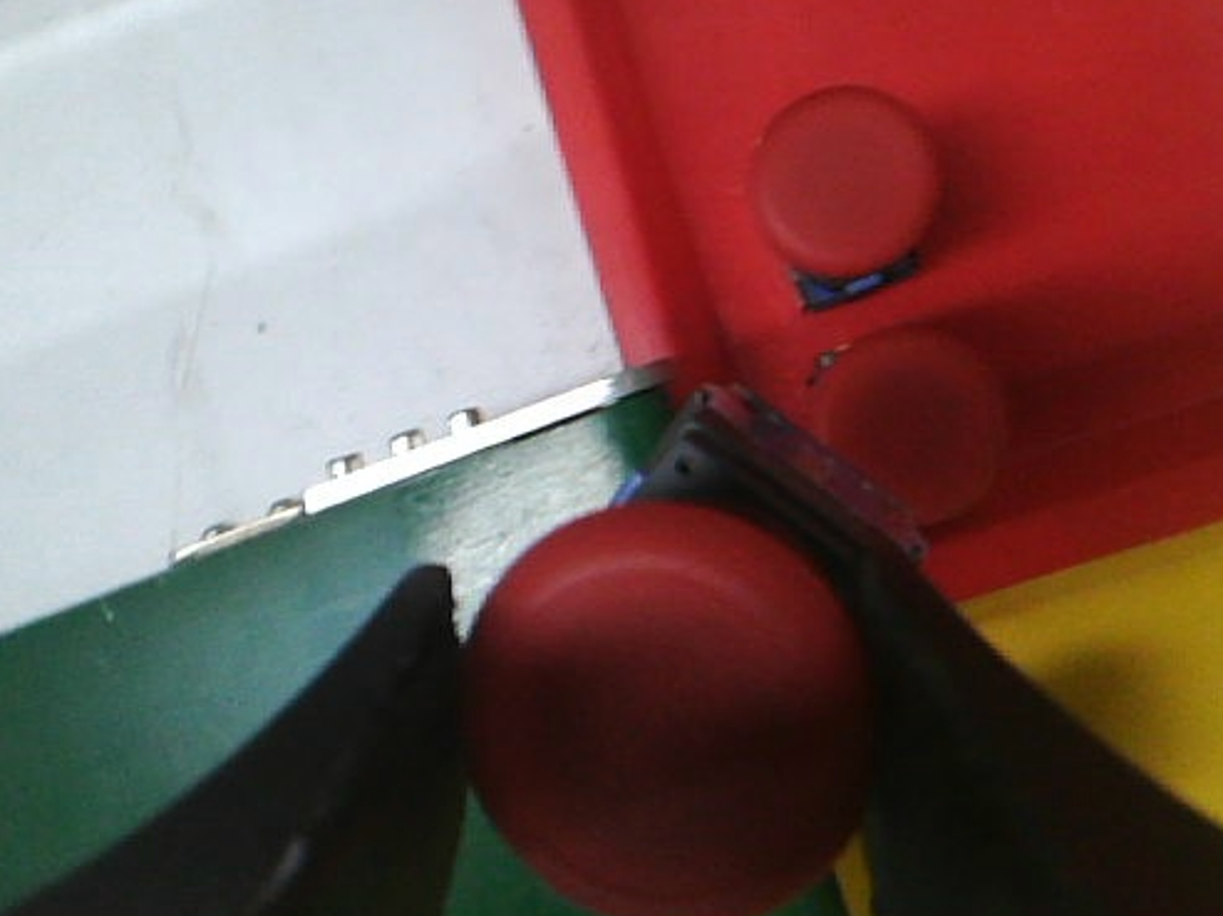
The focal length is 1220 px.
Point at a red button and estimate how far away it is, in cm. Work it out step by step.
Position in the image: (668, 686)
Endpoints: (465, 716), (871, 716)
Apparent size = 871 - 465 = 406 px
Physical size: about 3.4 cm
Depth = focal length * physical size / apparent size = 1220 * 3.4 / 406 = 10.2 cm
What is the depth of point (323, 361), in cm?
33.2
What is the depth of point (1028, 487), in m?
0.288
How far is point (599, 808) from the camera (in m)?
0.099
